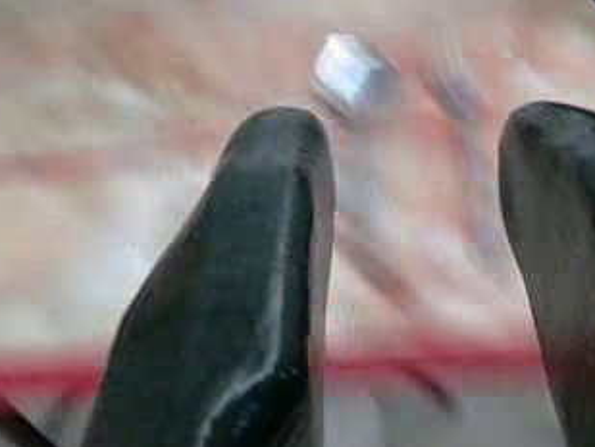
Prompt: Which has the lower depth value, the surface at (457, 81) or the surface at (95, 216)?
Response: The surface at (95, 216).

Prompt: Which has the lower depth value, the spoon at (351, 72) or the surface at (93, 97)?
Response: The spoon at (351, 72).

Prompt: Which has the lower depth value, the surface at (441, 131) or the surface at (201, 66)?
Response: The surface at (441, 131).

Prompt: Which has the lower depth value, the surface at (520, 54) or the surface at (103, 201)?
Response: The surface at (103, 201).

